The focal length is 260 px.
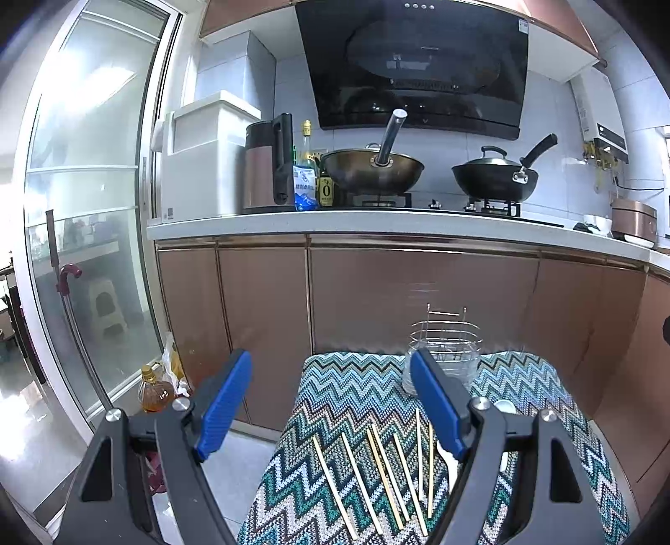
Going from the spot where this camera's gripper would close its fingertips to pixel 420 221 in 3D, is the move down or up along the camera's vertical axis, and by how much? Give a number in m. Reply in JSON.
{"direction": "up", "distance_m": 0.162}

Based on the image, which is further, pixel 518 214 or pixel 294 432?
pixel 518 214

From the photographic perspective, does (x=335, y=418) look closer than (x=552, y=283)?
Yes

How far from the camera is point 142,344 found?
33.36 inches

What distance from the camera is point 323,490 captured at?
0.266 meters

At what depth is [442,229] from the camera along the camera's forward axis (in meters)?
0.501

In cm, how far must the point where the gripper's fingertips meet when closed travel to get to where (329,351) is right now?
53.8

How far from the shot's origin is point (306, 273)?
60.2 centimetres

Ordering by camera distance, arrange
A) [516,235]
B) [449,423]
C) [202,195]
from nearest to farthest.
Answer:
[449,423] → [516,235] → [202,195]

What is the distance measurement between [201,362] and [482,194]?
3.611ft

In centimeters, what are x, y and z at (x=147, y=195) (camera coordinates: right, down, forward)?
(-72.4, -34.0, 77.4)

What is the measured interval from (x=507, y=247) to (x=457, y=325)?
0.220 meters

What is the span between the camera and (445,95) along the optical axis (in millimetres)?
744

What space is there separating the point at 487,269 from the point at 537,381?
288 millimetres

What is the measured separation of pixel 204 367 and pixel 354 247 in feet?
2.139

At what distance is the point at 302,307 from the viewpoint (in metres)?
0.629

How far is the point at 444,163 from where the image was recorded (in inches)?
37.59

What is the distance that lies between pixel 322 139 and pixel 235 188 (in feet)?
1.938

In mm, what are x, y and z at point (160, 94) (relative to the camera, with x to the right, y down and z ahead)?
(-737, -804, 690)

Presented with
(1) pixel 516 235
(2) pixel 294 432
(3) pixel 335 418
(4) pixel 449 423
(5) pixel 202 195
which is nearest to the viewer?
(4) pixel 449 423

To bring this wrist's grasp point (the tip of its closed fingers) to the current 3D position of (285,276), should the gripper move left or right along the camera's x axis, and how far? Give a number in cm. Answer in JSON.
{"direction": "left", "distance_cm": 11.1}

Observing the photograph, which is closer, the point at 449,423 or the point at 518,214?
the point at 449,423

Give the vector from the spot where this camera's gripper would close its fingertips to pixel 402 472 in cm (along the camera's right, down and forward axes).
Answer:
(10.2, 24.1, 15.6)

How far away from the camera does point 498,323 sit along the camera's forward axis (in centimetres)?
53.5

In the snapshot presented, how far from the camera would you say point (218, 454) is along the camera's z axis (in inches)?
29.11

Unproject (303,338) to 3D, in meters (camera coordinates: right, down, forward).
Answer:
(-0.074, 0.147, 0.654)

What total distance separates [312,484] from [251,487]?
22.84 inches
